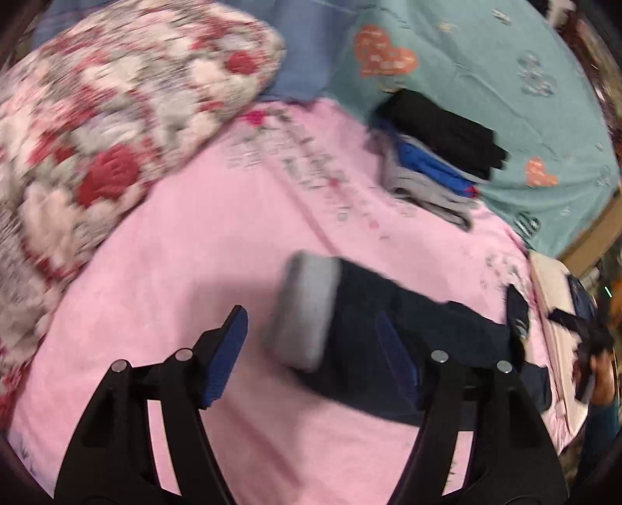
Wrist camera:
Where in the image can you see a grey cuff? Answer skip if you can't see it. (307,311)
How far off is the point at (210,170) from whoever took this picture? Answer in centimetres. 29.0
